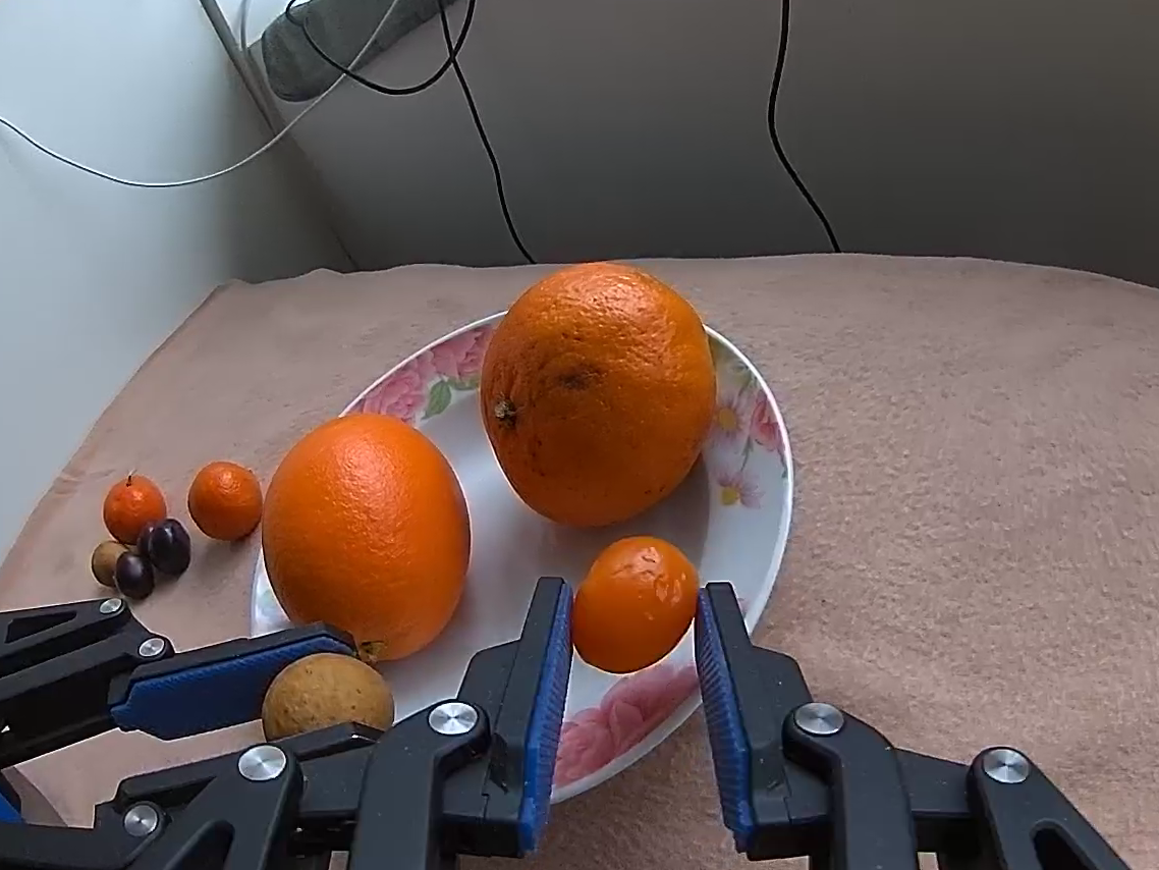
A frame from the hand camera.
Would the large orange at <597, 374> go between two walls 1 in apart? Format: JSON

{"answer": false}

